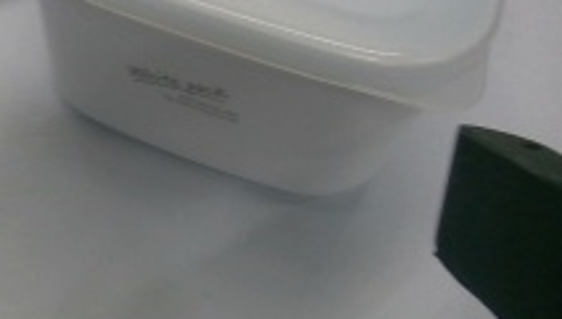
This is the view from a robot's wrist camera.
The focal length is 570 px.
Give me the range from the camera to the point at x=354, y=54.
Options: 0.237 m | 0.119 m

0.119 m

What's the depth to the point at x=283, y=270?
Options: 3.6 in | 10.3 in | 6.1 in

6.1 in

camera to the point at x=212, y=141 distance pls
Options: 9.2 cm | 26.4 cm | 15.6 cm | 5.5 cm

15.6 cm

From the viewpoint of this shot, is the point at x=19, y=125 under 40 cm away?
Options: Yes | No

Yes

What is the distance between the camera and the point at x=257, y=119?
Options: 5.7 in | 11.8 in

5.7 in

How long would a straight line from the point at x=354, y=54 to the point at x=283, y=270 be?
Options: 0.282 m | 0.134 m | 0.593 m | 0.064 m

0.064 m

